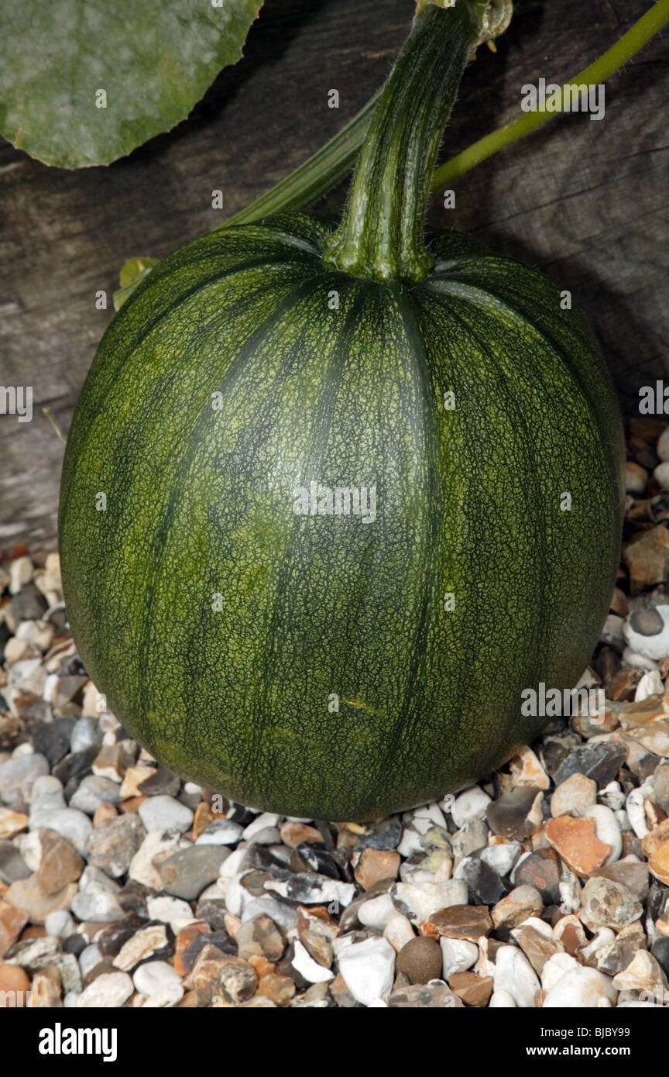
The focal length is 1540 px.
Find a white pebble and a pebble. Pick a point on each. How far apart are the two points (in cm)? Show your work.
White pebble: pixel (580, 990), depth ≈ 52.6 cm
Pebble: pixel (427, 897), depth ≈ 58.3 cm
Difference across the image ≈ 5.2 cm
Depth difference = 58.3 - 52.6 = 5.7 cm
Straight-line distance = sqrt(difference across the image^2 + depth difference^2) = sqrt(5.2^2 + 5.7^2) = 7.7 cm
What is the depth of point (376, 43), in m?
0.685
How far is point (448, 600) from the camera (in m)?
0.522
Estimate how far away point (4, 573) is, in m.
0.816
